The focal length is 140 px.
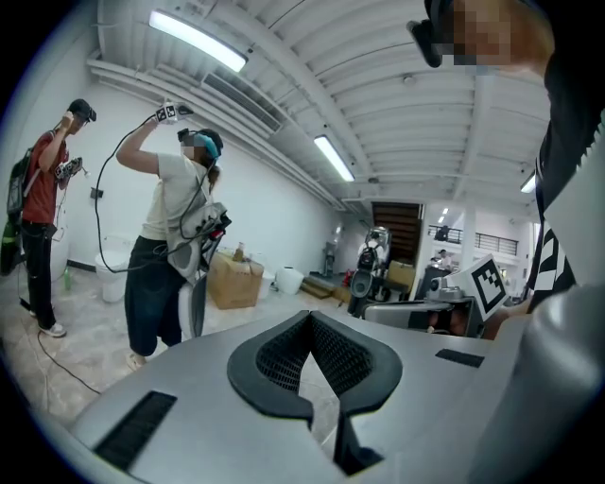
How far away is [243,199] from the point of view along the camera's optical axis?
2405 mm

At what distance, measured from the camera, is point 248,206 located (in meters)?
2.500

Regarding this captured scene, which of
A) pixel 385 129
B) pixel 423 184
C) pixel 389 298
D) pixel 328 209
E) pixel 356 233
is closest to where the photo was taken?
pixel 385 129

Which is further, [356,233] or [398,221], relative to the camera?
[356,233]

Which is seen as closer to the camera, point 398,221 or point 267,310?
point 267,310

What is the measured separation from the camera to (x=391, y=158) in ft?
6.855

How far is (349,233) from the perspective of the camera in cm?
571.7

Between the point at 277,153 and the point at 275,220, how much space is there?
135.9cm

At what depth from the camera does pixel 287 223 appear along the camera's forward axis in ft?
10.936

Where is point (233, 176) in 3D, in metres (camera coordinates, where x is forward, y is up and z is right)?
(2.176, 1.127, -1.291)

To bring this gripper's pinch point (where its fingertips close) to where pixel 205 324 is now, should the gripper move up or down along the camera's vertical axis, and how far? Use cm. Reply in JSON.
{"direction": "down", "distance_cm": 84.2}

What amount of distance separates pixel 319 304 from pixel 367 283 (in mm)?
1081

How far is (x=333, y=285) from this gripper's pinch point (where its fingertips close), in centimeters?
383.3

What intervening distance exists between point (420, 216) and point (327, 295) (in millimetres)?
3199

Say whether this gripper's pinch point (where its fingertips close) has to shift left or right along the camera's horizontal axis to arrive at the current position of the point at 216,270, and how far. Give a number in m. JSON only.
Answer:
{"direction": "left", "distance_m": 1.304}

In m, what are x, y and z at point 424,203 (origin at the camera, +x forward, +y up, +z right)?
(2.750, 0.889, 2.736)

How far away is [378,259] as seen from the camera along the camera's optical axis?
2.467m

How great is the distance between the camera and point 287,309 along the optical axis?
223.6 cm

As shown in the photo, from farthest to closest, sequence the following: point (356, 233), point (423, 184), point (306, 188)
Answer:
point (356, 233) → point (306, 188) → point (423, 184)

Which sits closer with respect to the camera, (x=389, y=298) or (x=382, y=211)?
(x=389, y=298)

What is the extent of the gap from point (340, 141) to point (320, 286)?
3280mm

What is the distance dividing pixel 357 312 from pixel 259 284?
1.817 meters

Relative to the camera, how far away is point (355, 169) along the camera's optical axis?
2.767m

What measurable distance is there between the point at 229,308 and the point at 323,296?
7.035ft

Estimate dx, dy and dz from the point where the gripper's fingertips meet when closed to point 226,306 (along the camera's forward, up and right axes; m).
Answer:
(1.546, -0.816, -1.092)

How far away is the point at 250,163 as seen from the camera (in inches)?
93.11

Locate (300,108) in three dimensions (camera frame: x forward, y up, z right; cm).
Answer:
(157.6, 187.7, -11.1)
